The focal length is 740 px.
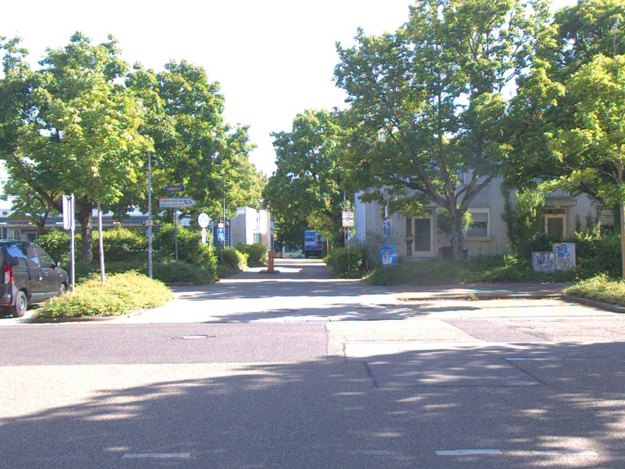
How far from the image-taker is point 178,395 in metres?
7.68

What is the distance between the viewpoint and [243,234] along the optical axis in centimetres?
6823

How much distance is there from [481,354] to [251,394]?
398 cm

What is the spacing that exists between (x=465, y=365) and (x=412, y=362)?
0.71m

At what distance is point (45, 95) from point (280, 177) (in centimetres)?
3869

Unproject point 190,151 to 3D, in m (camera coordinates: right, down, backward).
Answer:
(-4.33, -2.79, -26.58)

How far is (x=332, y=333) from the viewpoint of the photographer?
13302mm

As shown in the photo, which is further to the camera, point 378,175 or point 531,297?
point 378,175

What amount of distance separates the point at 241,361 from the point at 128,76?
1719 centimetres

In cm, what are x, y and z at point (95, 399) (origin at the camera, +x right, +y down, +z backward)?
(-218, 159, -757)

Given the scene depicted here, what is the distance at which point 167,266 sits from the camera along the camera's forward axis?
2687cm

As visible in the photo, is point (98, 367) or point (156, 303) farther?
point (156, 303)

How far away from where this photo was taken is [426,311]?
59.3ft

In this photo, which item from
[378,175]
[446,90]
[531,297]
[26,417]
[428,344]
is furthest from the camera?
[378,175]

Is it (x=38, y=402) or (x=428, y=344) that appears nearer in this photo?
(x=38, y=402)

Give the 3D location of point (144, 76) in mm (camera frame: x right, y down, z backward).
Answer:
(-5510, -4940, -24784)

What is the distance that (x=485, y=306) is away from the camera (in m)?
18.7

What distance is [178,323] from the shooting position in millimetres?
16400

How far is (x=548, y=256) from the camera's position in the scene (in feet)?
88.4

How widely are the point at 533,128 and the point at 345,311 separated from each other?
41.3 ft

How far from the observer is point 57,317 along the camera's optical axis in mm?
17274

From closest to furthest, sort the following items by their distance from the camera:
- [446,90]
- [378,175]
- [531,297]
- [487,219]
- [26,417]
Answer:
1. [26,417]
2. [531,297]
3. [446,90]
4. [378,175]
5. [487,219]

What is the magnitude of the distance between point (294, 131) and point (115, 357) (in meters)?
52.7
